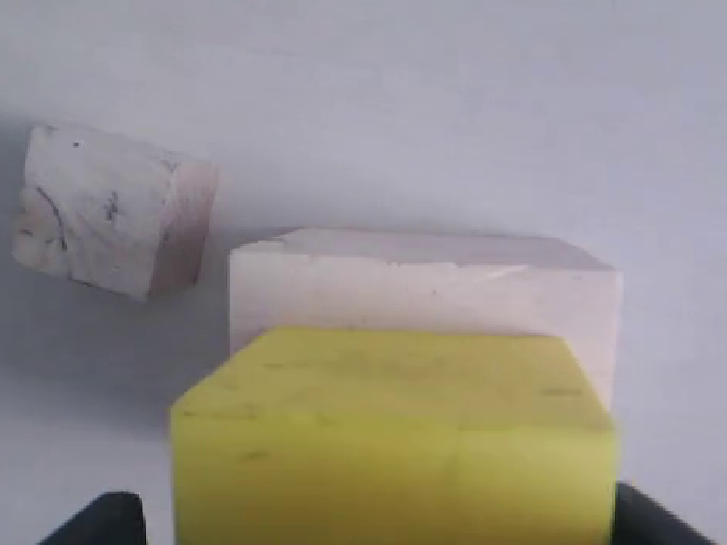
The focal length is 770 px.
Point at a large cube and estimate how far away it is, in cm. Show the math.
Location: (394, 497)
Edge pixels: (178, 531), (609, 531)
Apparent size = 609 − 178 = 431 px
True size ≈ 5.6 cm
Distance = focal length × true size / apparent size = 770 × 5.6 / 431 = 10.0 cm
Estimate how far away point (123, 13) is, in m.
0.238
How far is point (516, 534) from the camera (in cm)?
9.8
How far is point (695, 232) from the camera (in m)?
0.224
